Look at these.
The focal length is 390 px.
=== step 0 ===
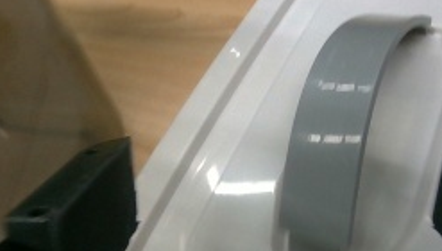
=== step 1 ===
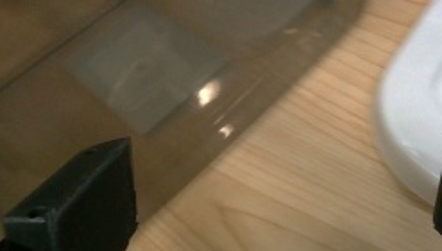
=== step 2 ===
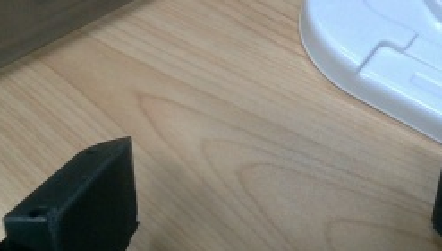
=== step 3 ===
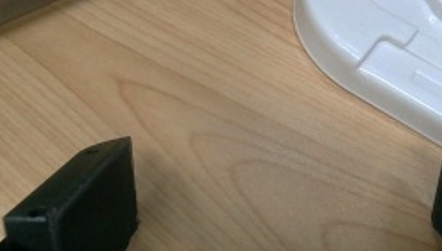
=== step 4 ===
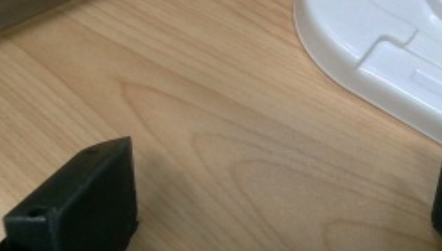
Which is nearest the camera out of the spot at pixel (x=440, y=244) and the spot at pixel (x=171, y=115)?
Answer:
spot at pixel (x=440, y=244)
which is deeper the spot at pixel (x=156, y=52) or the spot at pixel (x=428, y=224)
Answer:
spot at pixel (x=156, y=52)
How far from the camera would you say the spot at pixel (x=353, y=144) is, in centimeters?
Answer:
11.0
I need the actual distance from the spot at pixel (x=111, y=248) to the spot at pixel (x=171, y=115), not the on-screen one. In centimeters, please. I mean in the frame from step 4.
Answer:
5.1
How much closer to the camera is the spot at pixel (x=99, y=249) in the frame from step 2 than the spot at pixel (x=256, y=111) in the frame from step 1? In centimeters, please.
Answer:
8.6
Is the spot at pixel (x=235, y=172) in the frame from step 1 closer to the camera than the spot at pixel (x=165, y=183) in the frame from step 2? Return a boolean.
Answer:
false
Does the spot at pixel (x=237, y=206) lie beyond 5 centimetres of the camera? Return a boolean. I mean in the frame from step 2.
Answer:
true
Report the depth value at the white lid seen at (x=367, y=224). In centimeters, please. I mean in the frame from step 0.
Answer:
14.0
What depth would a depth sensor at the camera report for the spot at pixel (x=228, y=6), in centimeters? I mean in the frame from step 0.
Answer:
24.4
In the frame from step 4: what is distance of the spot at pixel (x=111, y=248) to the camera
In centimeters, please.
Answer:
7.8
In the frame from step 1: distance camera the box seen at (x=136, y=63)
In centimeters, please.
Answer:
18.9
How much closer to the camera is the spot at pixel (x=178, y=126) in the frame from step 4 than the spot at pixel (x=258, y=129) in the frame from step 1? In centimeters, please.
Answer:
3.5
